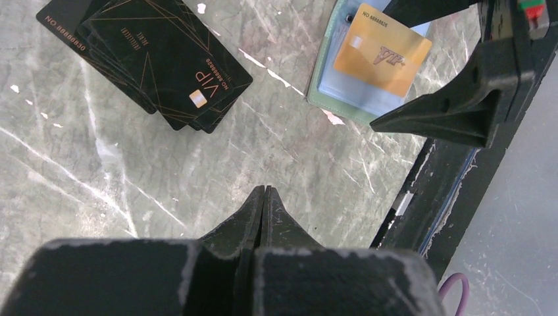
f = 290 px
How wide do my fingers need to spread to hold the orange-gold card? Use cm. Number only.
5.5

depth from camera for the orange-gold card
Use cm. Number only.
24.7

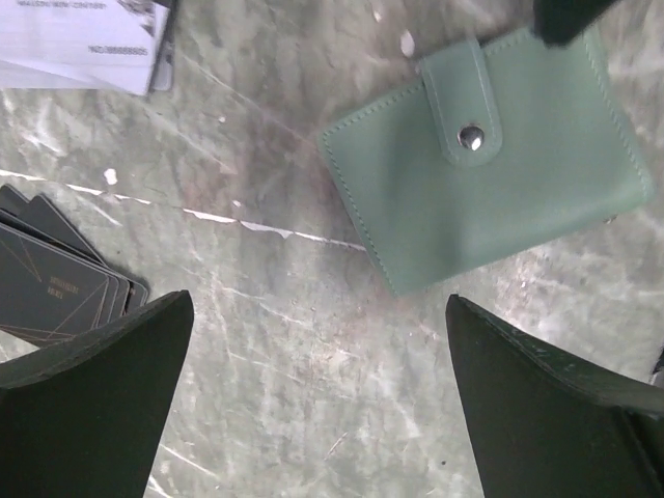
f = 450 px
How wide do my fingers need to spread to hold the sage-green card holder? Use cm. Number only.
10.8

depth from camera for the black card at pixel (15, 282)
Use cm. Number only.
21.7

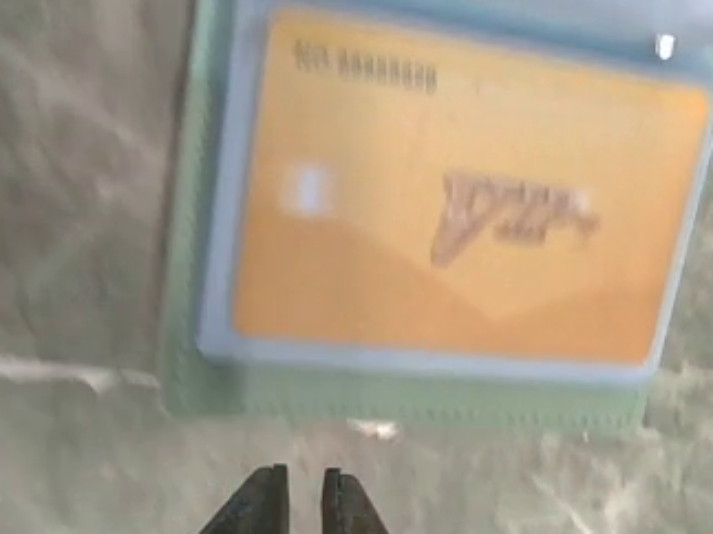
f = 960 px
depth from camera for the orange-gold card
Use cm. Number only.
17.4

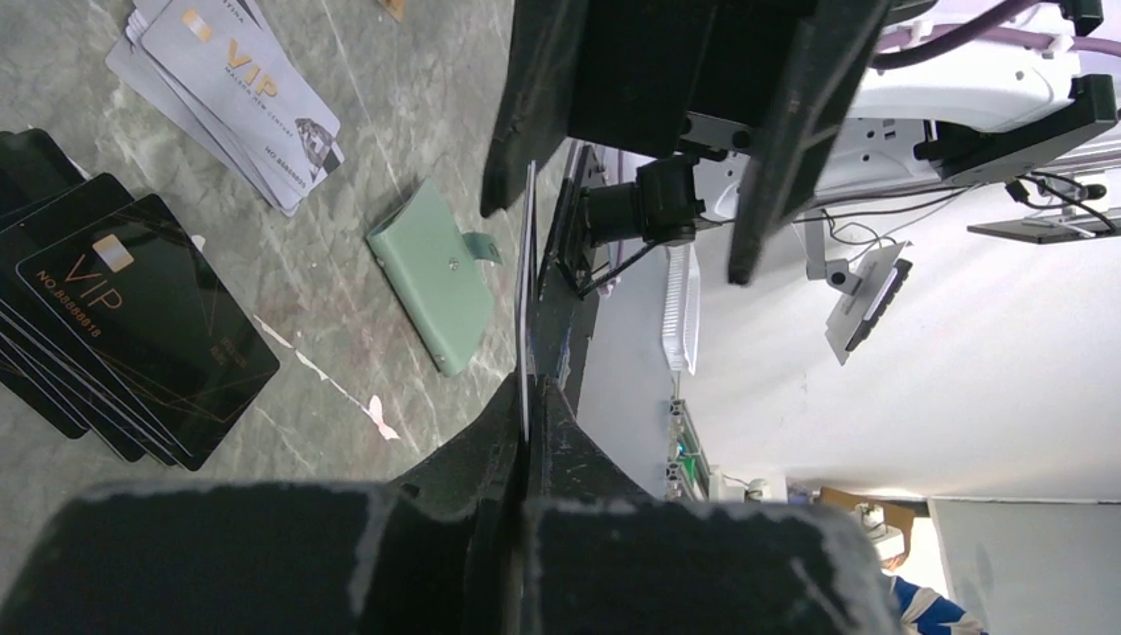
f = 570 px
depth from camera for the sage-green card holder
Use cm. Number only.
34.7

